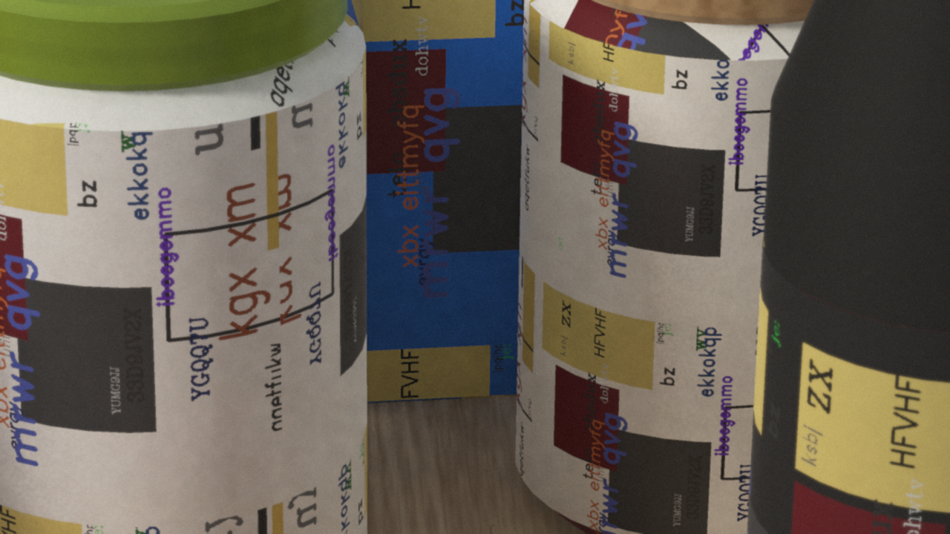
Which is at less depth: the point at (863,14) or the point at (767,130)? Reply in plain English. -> In the depth comparison of the point at (863,14) and the point at (767,130), the closer one is the point at (863,14).
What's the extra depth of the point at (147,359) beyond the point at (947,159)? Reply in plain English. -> Compared with the point at (947,159), the point at (147,359) is farther from the lens by 9.8cm.
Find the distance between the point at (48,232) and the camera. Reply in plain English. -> The range from the camera to the point at (48,232) is 54.0cm.
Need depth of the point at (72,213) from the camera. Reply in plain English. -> The scene depth at the point at (72,213) is 53.7cm.
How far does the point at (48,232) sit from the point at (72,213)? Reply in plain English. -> The direct distance between the point at (72,213) and the point at (48,232) works out to 0.6cm.
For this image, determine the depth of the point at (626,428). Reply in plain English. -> The estimated depth of the point at (626,428) from the camera is 61.5cm.
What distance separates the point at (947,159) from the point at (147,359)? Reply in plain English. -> As the crow flies, the point at (947,159) to the point at (147,359) is 16.0cm.
